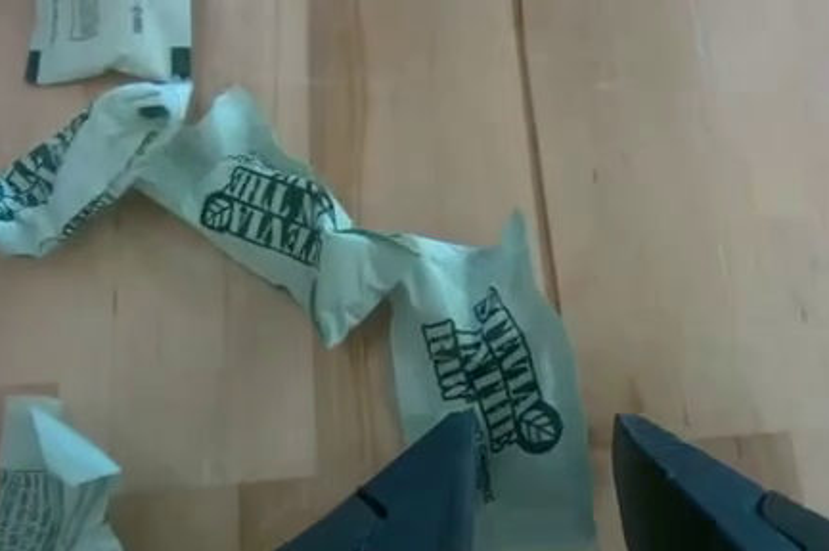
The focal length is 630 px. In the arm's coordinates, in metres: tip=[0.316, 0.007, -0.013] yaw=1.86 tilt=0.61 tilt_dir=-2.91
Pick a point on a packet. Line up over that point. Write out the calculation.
Packet: pixel (94, 37)
Where the gripper would land: (557, 447)
Error right in the picture ≈ -0.087 m
Error up in the picture ≈ 0.076 m
Picture right, in the arm's axes = (cos(yaw), sin(yaw)) = (cos(1.86), sin(1.86)) = (-0.285, 0.958)
Picture up, in the arm's axes = (-sin(yaw), cos(yaw)) = (-0.958, -0.285)
Move = error right × picture right + error up × picture up = -0.087 × (-0.285, 0.958) + 0.076 × (-0.958, -0.285) = (-0.048, -0.105) m
New position = tip + move = (0.316, 0.007) + (-0.048, -0.105) = (0.268, -0.098) m
Distance to move = √((-0.048)² + (-0.105)²) = 0.115 m
Lined up already (within 0.02 m)? 0.115 ≥ 0.02, so no
